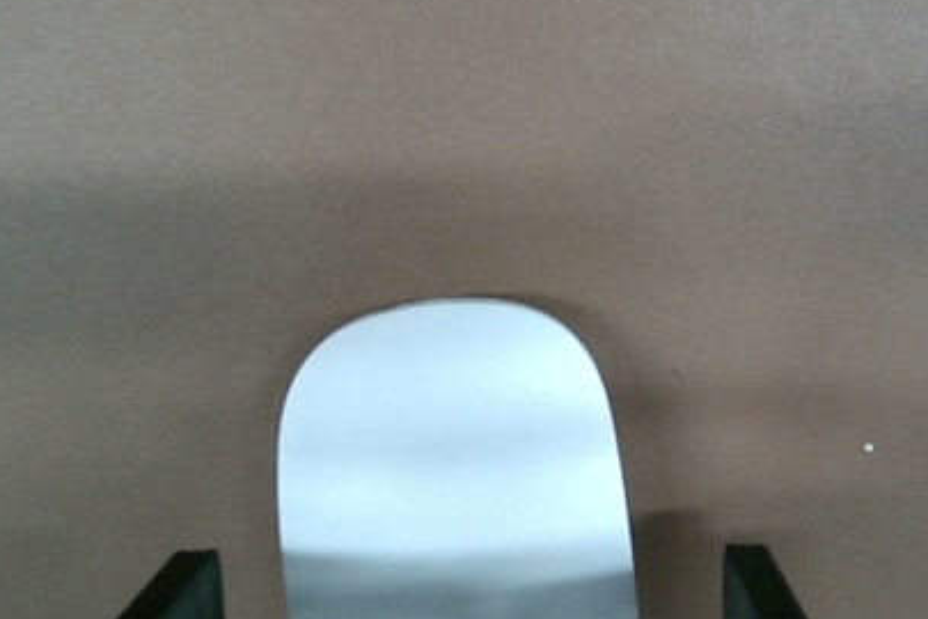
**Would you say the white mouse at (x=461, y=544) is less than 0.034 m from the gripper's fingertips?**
Yes.

